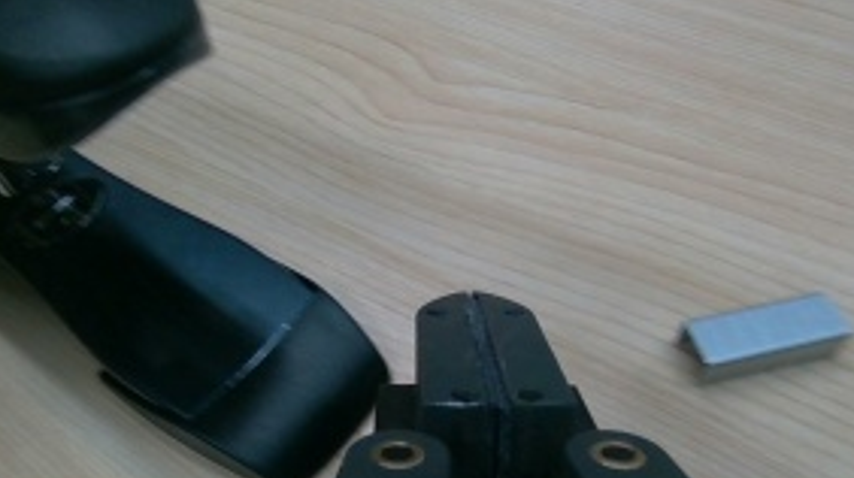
Q1. Going to the staple strip after the stapler, would the gripper head right or left?
A1. right

Q2. If you flipped this picture across its vertical axis, on which side of the staple strip would the stapler be: right or left?
A2. right

